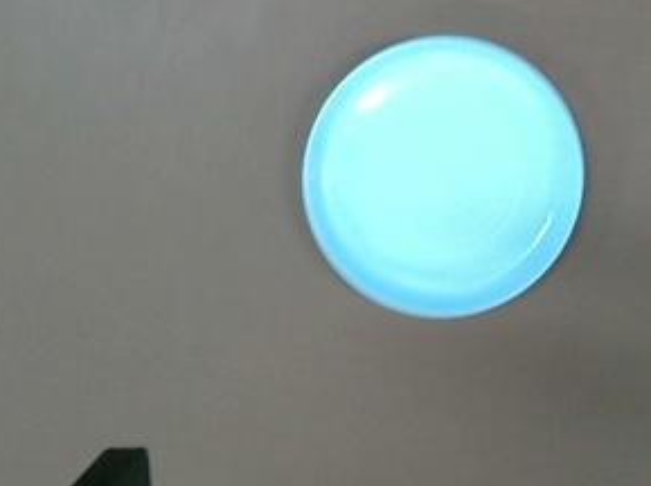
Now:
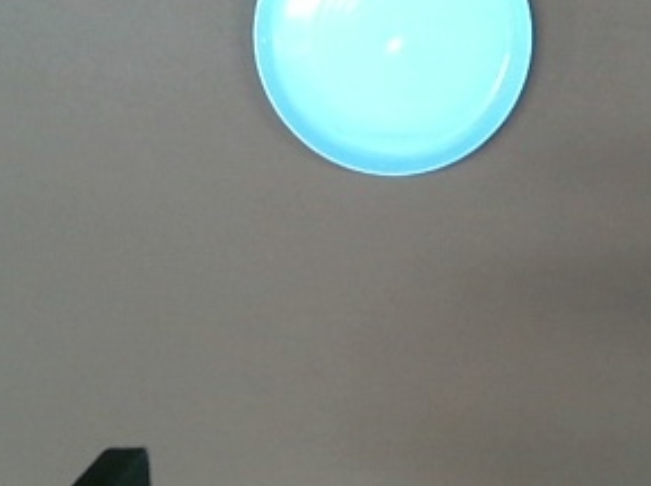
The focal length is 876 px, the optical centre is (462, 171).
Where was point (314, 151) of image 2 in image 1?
[342, 273]
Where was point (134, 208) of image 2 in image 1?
[148, 299]
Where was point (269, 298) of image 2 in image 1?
[268, 413]
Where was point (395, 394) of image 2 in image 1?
out of view
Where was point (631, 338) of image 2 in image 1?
out of view
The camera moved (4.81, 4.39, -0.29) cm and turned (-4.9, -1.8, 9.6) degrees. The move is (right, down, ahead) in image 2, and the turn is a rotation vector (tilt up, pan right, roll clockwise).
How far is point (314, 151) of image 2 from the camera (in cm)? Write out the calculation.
In image 1: (342, 273)
Lens distortion: small
Without the rotation = (342, 273) rotated by (4.9, 1.8, -9.6) degrees = (383, 214)
Shift in x = 383 - 314 = 69 px
Pixels from centre = 383 - 462 = -79 px
Depth = (focal length * move right - pixels from centre * move ahead) / shift = (876 * 4.81 - (-79) * (-0.29)) / 69 = (4213.56 - 22.91) / 69 = 4190.65 / 69 = 60.7 cm
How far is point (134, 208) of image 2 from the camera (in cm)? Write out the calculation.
In image 1: (148, 299)
Lens distortion: small
Without the rotation = (148, 299) rotated by (4.9, 1.8, -9.6) degrees = (201, 270)
Shift in x = 201 - 134 = 67 px
Pixels from centre = 201 - 462 = -261 px
Depth = (focal length * move right - pixels from centre * move ahead) / shift = (876 * 4.81 - (-261) * (-0.29)) / 67 = (4213.56 - 75.69) / 67 = 4137.87 / 67 = 61.8 cm
